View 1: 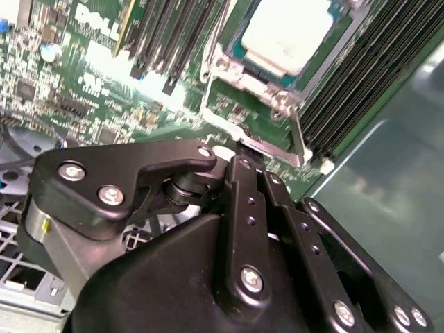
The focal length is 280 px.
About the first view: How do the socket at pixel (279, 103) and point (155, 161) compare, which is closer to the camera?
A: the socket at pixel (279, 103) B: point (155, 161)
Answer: B
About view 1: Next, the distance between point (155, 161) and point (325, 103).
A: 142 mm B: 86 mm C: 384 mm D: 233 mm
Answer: A
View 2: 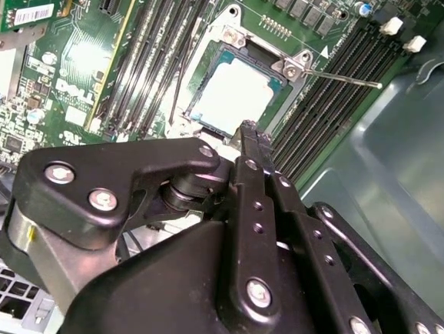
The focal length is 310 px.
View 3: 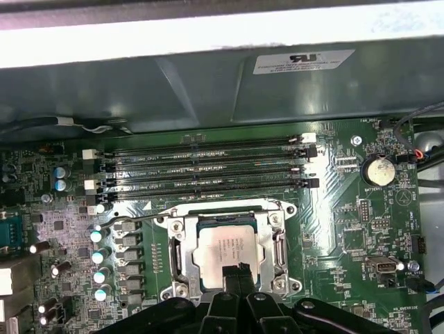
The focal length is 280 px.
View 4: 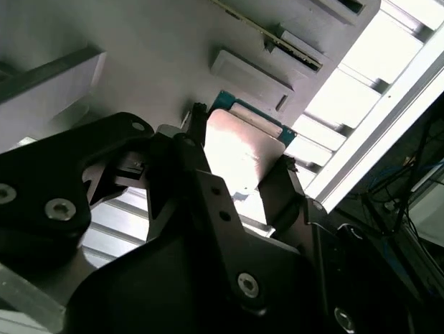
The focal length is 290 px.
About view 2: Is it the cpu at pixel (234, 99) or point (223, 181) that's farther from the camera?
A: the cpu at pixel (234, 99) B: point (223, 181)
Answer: A
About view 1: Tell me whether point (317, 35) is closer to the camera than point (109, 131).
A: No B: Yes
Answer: B
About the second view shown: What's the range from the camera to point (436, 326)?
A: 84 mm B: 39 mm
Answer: A
